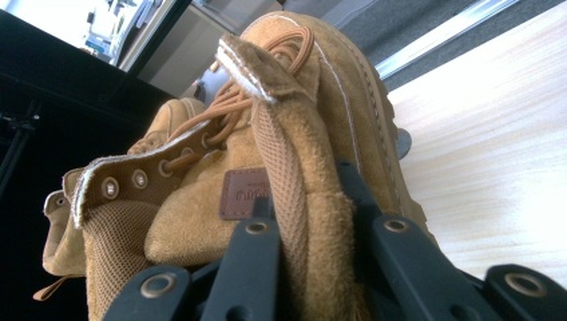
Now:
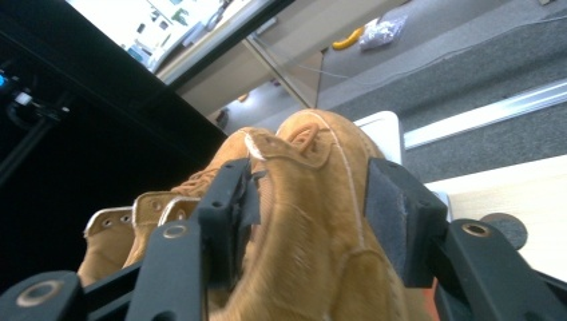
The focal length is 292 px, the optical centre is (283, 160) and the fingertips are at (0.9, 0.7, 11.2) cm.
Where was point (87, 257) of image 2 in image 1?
[51, 229]
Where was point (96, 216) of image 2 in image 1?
[49, 197]
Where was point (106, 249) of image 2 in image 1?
[63, 221]
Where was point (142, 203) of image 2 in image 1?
[69, 179]
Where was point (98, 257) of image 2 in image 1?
[59, 228]
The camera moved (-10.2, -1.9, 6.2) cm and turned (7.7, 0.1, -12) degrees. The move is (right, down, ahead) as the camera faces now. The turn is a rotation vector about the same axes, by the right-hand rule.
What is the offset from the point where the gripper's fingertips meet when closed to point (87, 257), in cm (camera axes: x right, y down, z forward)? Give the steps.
In image 1: (51, 229)
Lens distortion: small
Without the rotation = (51, 229) rotated by (-7.7, -0.1, 12) degrees = (29, 219)
Disparity in x = 29 - 87 = -58 px
Pixels from centre = 29 - 283 = -254 px
Depth = (focal length × move right - pixels from centre × move ahead) / disparity = (292 × (-10.2) - (-254) × 6.2) / (-58) = (-2978.4 - (-1574.8)) / (-58) = -1403.6 / (-58) = 24.2 cm
Right of the camera ≈ -16.4 cm
Down from the camera ≈ 8.2 cm
From the fingertips = (right, down, depth) - fingertips = (-16.4, 8.2, 24.2) - (0.9, 0.7, 11.2) = (-17.3, 7.5, 13.0) cm
Between the fingers? no
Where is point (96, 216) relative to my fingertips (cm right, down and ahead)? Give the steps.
In image 1: (49, 197)
Lens distortion: small
Without the rotation = (49, 197) rotated by (-7.7, -0.1, 12) degrees = (38, 187)
Disparity in x = 38 - 96 = -58 px
Pixels from centre = 38 - 283 = -245 px
Depth = (focal length × move right - pixels from centre × move ahead) / disparity = (292 × (-10.2) - (-245) × 6.2) / (-58) = (-2978.4 - (-1519)) / (-58) = -1459.4 / (-58) = 25.2 cm
Right of the camera = (x - centre x) × depth / focal length = (96 - 283) × 25.2 / 292 = -16.1 cm
Down from the camera = (y - centre y) × depth / focal length = (216 - 160) × 25.2 / 292 = 4.8 cm
From the fingertips = (right, down, depth) - fingertips = (-16.1, 4.8, 25.2) - (0.9, 0.7, 11.2) = (-17.0, 4.1, 14.0) cm
Between the fingers? no
